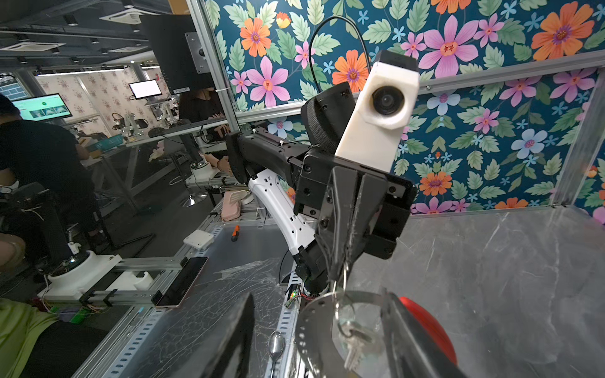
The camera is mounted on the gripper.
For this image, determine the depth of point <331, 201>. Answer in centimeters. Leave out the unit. 17.0
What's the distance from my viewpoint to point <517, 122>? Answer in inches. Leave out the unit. 24.5
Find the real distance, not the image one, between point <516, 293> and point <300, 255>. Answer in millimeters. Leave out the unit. 480
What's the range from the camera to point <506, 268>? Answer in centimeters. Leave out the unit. 51.7
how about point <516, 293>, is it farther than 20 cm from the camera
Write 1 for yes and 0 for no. 1
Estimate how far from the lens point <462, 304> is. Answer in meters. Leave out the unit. 0.466
